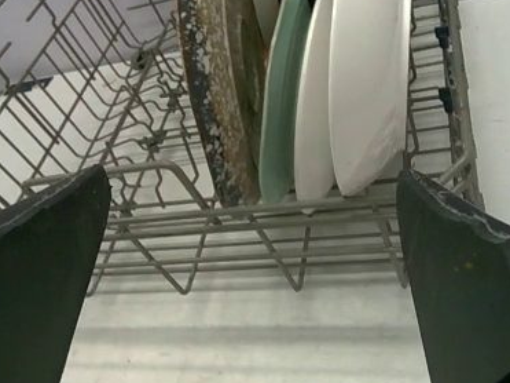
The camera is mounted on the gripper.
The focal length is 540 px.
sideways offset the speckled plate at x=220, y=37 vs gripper 0.031m left.
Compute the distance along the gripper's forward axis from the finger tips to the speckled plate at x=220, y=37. I'd say 0.191m.
